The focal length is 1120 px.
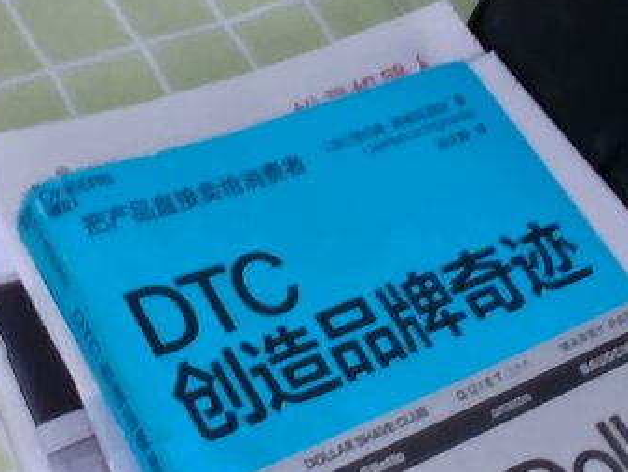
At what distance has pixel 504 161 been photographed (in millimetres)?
389

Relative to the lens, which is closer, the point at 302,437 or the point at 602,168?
the point at 302,437

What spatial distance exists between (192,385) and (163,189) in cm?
6.7

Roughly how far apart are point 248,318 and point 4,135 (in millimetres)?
112

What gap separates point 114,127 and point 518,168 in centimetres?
13.9

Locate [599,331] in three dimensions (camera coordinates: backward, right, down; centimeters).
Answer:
(-35.9, 8.8, 3.0)

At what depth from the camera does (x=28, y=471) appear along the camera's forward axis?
0.32 m

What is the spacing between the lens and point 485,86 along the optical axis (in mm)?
407

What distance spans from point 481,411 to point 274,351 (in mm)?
63

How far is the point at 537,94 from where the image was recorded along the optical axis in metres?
0.44

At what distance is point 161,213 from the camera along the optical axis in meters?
0.34

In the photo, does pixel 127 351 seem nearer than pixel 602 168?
Yes

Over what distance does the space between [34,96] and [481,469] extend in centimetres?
21.4

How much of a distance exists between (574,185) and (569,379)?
98mm

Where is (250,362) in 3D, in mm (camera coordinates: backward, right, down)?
(-319, -18, 36)

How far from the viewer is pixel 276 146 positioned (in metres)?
0.37

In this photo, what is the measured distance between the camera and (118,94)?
42.5 cm

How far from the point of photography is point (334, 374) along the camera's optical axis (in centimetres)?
32.5

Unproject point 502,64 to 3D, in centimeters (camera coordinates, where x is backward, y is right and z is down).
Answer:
(-44.7, 7.2, -6.6)

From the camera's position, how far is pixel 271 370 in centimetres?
31.9

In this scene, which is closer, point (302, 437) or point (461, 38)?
point (302, 437)
